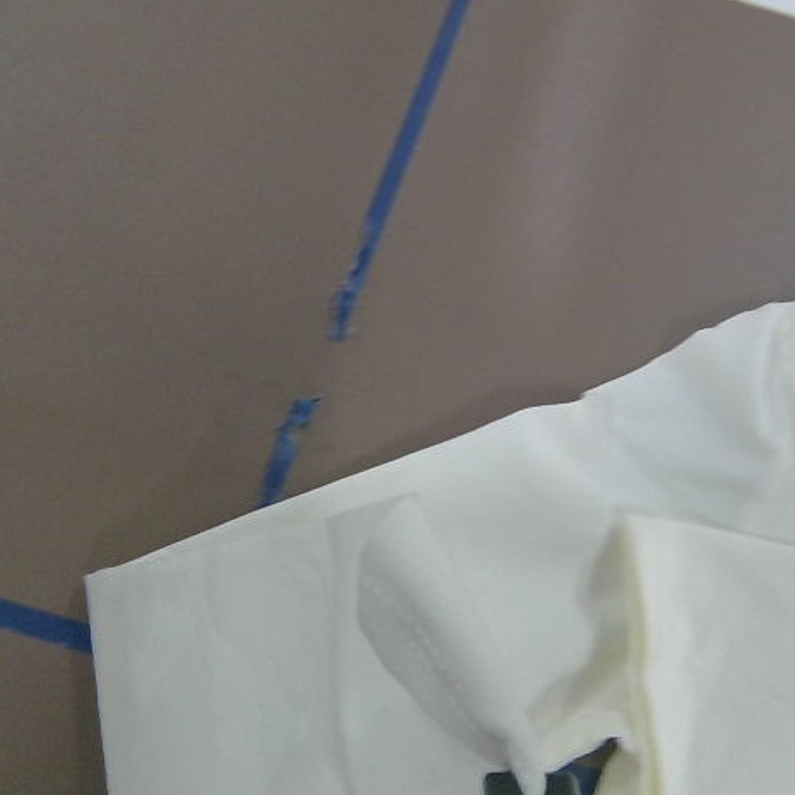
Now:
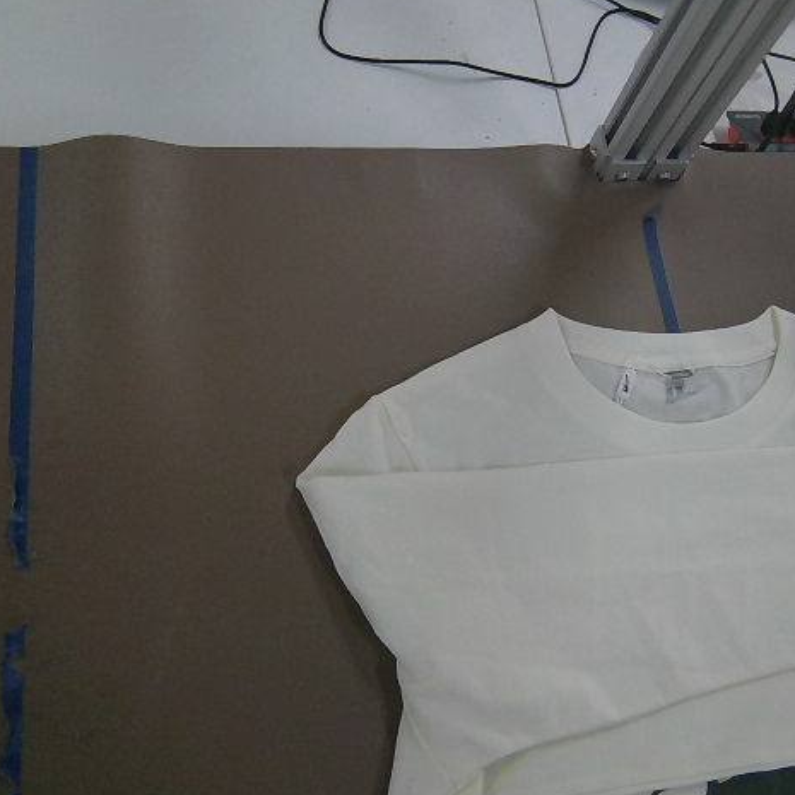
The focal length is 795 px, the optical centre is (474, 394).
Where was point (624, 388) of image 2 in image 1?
out of view
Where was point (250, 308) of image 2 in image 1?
[654, 159]
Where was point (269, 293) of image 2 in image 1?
[680, 150]
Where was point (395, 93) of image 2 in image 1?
out of view
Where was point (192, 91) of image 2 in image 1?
out of view
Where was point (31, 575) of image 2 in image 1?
[343, 350]
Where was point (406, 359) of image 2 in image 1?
out of view
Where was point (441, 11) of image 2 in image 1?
out of view
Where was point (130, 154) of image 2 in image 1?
out of view
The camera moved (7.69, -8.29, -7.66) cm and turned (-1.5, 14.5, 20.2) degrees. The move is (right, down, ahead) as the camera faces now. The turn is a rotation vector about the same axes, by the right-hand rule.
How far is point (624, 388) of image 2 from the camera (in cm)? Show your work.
Same point in image 1: out of view, so can't triangulate
Estimated depth ≈ 51.4 cm
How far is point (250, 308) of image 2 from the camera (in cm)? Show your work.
Same point in image 1: (654, 159)
Lens distortion: small
Without the rotation = (654, 159) rotated by (1.5, -14.5, -20.2) degrees = (360, 127)
Disparity in y = 127 - 308 = -181 px
Pixels from centre = 127 - 394 = -267 px
Depth = (focal length * move down - pixels from centre * move ahead) / disparity = (795 * (-8.29) - (-267) * (-7.66)) / (-181) = (-6590.55 - 2045.22) / (-181) = -8635.77 / (-181) = 47.7 cm
